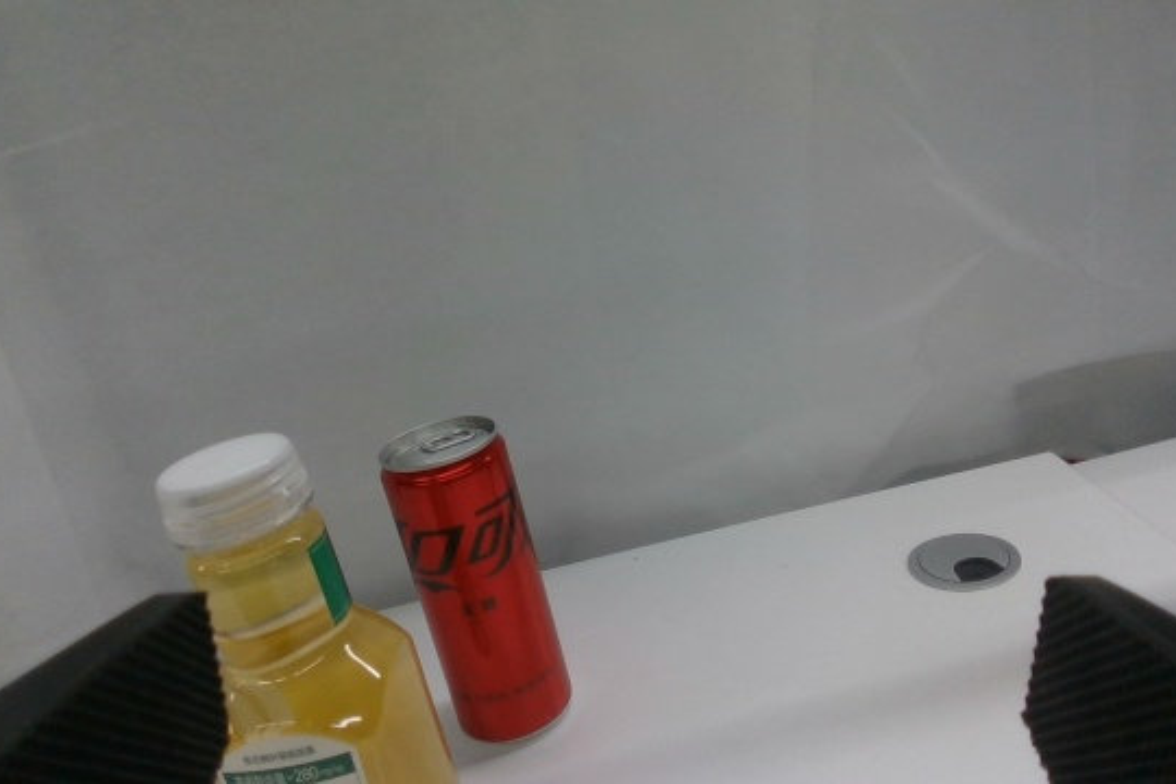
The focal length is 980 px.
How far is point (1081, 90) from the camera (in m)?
0.619
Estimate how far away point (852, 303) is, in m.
0.633
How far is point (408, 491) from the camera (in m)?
0.419
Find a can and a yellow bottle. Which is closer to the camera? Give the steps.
Can: pixel (478, 576), depth ≈ 43.0 cm
Yellow bottle: pixel (308, 656), depth ≈ 29.0 cm
Depths: 29.0 < 43.0
Closer to the camera: yellow bottle
